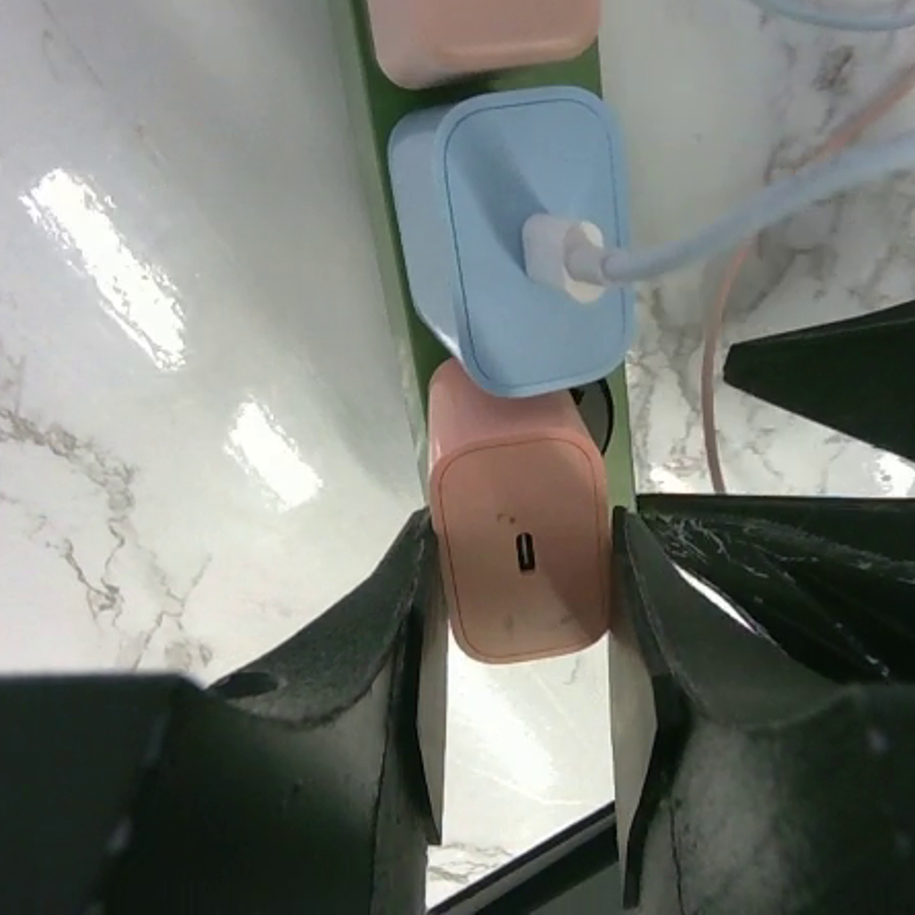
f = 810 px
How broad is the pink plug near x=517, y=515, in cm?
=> about 2.7 cm
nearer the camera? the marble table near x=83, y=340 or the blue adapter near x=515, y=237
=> the blue adapter
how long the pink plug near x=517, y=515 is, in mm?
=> about 43 mm
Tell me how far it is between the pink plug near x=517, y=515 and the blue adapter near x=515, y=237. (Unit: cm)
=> about 4.2 cm
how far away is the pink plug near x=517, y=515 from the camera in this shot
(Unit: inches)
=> about 5.0 in
